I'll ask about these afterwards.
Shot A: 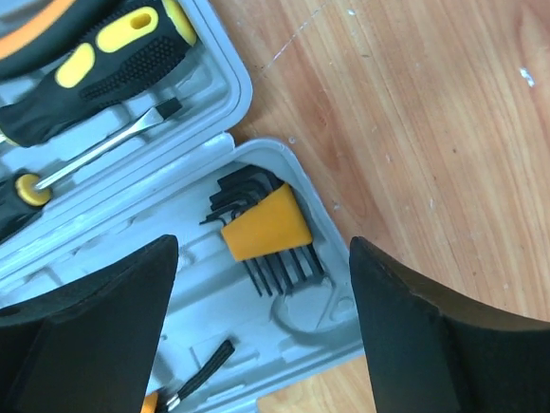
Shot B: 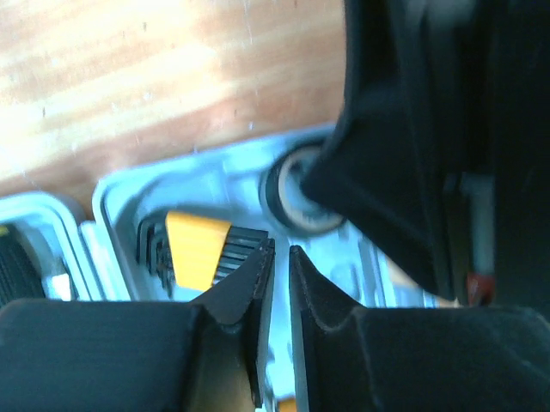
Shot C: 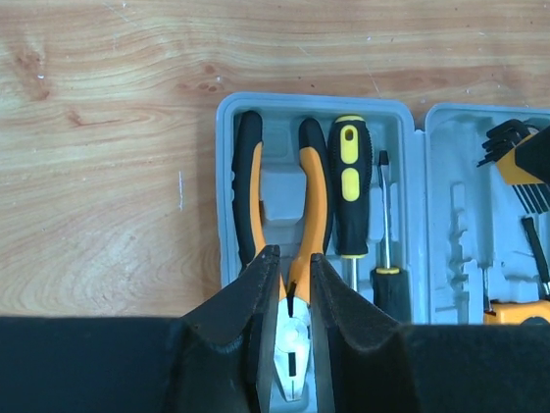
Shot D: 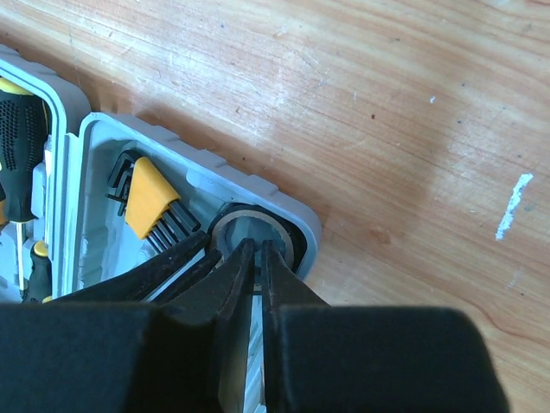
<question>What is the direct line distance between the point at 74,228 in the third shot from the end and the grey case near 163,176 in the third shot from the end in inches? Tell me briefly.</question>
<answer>Straight line: 1.7 inches.</answer>
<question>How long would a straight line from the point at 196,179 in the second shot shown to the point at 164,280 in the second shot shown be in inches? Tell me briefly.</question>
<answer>About 2.0 inches.</answer>
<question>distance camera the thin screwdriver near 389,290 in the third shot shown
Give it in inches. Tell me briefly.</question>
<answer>That's 9.0 inches.</answer>
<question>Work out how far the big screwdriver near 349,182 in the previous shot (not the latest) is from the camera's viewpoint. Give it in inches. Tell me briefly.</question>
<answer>It's about 8.6 inches away.</answer>
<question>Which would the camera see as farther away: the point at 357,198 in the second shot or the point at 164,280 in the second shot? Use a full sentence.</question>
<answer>That would be the point at 164,280 in the second shot.</answer>
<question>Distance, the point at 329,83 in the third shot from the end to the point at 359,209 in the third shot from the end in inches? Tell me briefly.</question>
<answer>3.0 inches</answer>
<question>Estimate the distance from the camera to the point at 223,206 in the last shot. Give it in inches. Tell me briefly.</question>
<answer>I'd estimate 5.9 inches.</answer>
